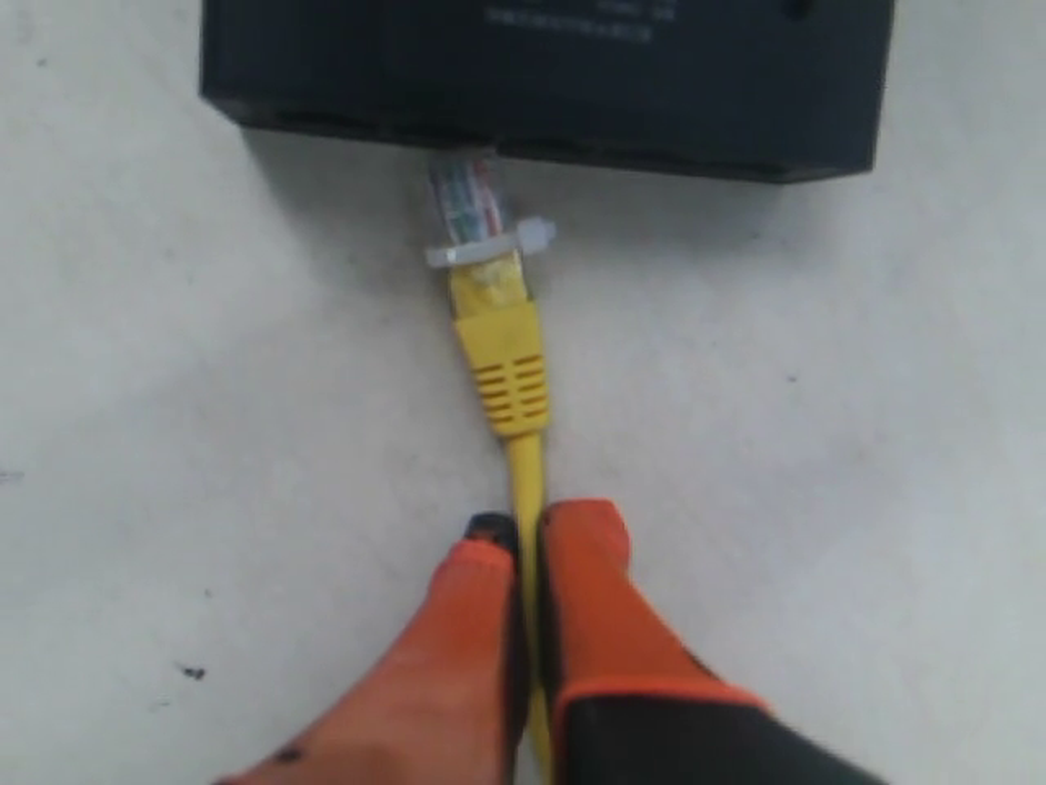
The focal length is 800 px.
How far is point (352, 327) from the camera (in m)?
0.119
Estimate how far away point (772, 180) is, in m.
0.122
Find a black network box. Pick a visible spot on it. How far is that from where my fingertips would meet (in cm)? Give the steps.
Where the fingertips would meet: pixel (531, 585), depth ≈ 12.0 cm
Black network box: pixel (713, 89), depth ≈ 9.8 cm
Forward = object depth − fingertip depth = 9.8 − 12.0 = -2.2 cm
Right of the fingertips ≈ 2.2 cm
Down from the fingertips ≈ -6.6 cm
Straight-line distance = √(forward² + right² + down²) = √((-2.2)² + 2.2² + (-6.6)²) = 7.3 cm
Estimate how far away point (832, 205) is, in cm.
12.7
